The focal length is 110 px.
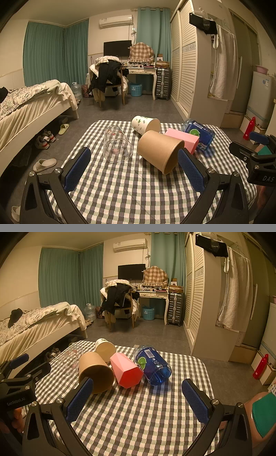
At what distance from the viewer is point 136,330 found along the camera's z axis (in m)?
1.98

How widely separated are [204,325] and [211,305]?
0.24 metres

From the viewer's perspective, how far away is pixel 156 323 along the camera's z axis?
2.33 meters

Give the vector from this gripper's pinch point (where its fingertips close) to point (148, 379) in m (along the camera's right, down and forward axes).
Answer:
(0.024, 0.039, 0.120)

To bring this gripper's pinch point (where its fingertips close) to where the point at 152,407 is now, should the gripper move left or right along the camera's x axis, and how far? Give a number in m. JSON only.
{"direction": "right", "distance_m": 0.031}

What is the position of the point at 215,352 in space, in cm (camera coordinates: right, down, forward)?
(100.0, 6.3, 111.6)

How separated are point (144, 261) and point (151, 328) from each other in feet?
5.79

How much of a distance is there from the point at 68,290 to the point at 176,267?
3.11 meters

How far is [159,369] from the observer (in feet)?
0.82

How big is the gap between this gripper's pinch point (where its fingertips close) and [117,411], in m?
0.14

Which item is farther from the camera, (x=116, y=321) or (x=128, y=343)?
(x=116, y=321)

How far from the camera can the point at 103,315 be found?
8.618 ft

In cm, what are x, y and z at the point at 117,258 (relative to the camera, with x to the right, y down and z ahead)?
(-55.5, -244.7, 210.4)

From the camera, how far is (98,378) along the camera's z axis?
27.6 centimetres

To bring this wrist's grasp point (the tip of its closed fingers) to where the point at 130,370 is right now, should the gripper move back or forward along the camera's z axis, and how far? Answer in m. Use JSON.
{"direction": "forward", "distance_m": 0.110}

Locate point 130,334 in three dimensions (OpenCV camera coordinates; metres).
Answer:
(-0.128, -0.218, 1.810)

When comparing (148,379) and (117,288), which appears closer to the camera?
(148,379)

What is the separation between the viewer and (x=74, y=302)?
9.305 ft

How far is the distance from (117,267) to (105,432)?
3204 millimetres

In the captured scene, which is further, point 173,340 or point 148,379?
point 173,340

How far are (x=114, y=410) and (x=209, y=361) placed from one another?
135.4cm

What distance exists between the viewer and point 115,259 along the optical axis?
213.5cm

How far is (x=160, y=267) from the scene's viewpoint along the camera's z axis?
1995 millimetres

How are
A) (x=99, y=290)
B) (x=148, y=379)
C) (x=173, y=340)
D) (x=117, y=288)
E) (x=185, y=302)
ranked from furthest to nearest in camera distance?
(x=99, y=290) > (x=185, y=302) > (x=173, y=340) > (x=117, y=288) > (x=148, y=379)

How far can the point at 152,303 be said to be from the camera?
97.14 inches

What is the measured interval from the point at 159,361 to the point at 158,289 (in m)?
2.20

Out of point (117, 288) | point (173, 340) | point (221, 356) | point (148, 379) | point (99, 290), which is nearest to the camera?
point (148, 379)
